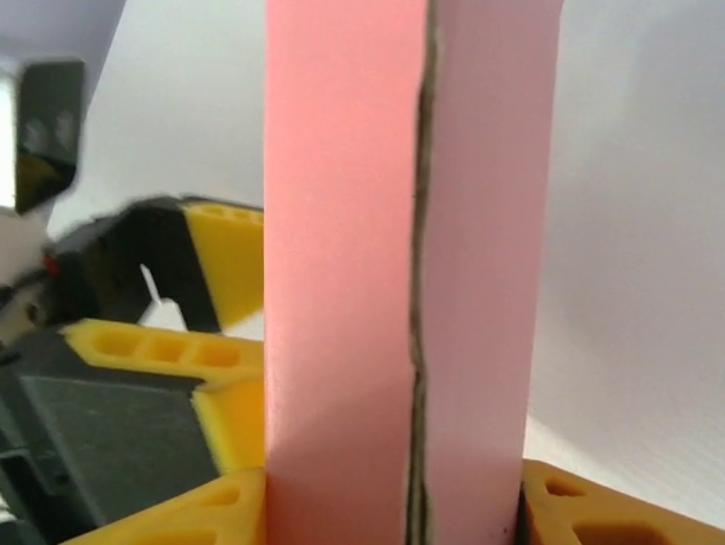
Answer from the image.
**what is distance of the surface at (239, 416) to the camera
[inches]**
5 in.

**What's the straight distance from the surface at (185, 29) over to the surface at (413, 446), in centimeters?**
46 cm.

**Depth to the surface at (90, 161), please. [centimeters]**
52 cm.

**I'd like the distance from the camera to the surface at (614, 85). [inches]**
9 in.

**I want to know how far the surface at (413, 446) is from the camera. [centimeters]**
6 cm.

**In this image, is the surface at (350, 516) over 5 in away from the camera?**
No.

